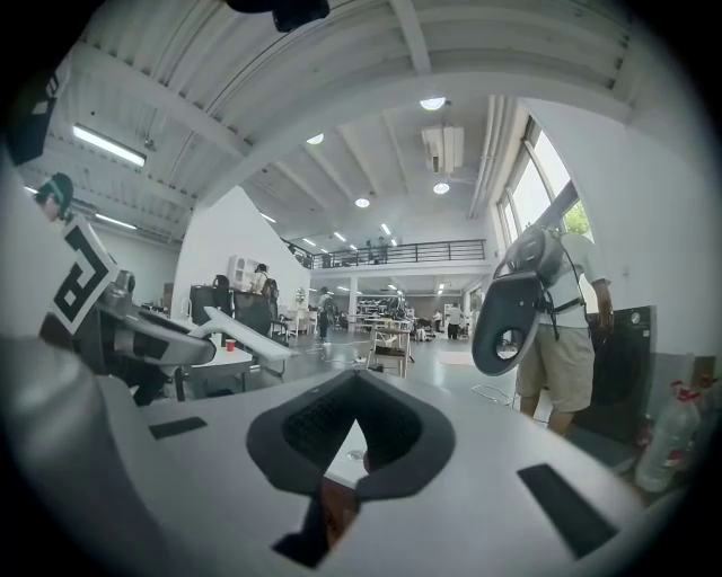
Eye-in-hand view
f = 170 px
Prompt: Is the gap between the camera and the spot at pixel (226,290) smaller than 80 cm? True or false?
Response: False.

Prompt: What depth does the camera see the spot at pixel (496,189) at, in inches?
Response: 148.0 in.

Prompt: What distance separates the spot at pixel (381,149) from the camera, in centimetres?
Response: 453.2 cm.

